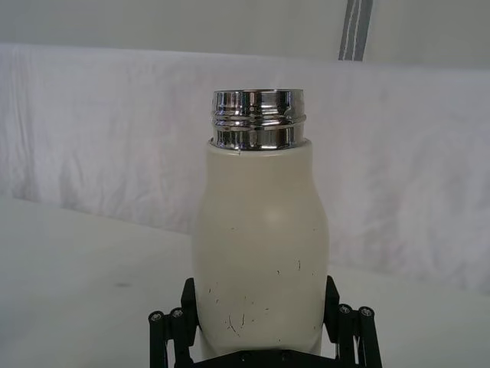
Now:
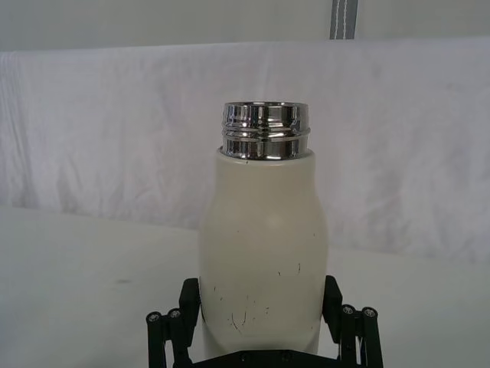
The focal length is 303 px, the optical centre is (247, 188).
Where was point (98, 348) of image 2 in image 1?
[94, 353]
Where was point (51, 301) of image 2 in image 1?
[49, 301]
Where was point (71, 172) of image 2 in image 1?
[74, 168]
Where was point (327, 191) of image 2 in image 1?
[326, 207]
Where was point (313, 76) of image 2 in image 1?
[322, 94]
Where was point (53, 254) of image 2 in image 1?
[52, 252]
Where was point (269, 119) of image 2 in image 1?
moved
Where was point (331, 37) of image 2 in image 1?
[340, 58]
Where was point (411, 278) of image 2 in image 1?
[403, 302]
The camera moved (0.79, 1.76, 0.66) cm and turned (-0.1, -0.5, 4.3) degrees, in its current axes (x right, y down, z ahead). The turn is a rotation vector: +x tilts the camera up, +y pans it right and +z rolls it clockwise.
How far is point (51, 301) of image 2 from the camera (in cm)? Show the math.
In image 1: (49, 301)
Lens distortion: small
With the camera's turn undone = (49, 301) rotated by (0.1, 0.5, -4.3) degrees = (62, 314)
Shift in y = 314 - 301 = 13 px
Pixels from centre = 314 - 188 = 126 px
Depth = (focal length * move down - pixels from centre * move ahead) / shift = (303 * 1.76 - 126 * 0.66) / 13 = (533.28 - 83.16) / 13 = 450.12 / 13 = 34.6 cm
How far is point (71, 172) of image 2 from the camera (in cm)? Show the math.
In image 1: (74, 168)
Lens distortion: small
With the camera's turn undone = (74, 168) rotated by (0.1, 0.5, -4.3) degrees = (76, 180)
Shift in y = 180 - 172 = 8 px, too small to triangulate
Depth by eye: about 63.2 cm
